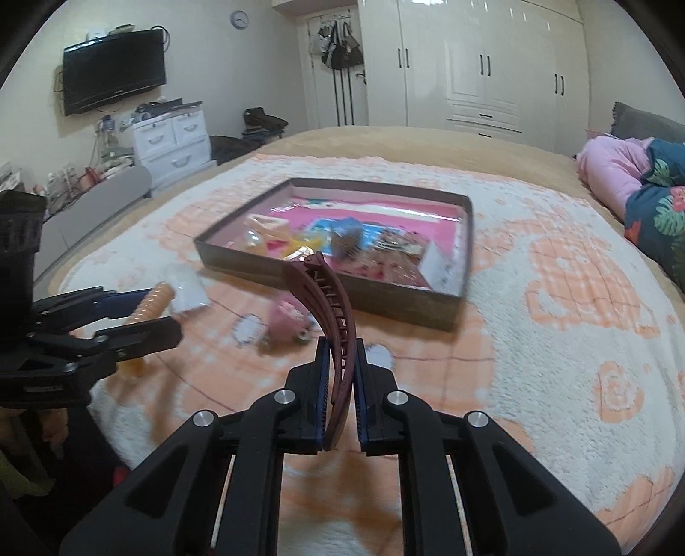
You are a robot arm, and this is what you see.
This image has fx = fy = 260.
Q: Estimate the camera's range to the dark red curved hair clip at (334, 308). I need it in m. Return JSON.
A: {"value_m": 0.123}
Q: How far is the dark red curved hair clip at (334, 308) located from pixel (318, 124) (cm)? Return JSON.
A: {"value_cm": 365.5}
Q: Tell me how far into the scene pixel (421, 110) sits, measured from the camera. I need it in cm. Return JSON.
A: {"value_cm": 210.5}
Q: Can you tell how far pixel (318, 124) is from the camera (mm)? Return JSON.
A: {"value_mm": 3079}
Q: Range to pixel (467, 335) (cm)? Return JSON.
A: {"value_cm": 19.2}
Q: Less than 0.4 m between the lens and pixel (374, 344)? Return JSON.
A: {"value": true}
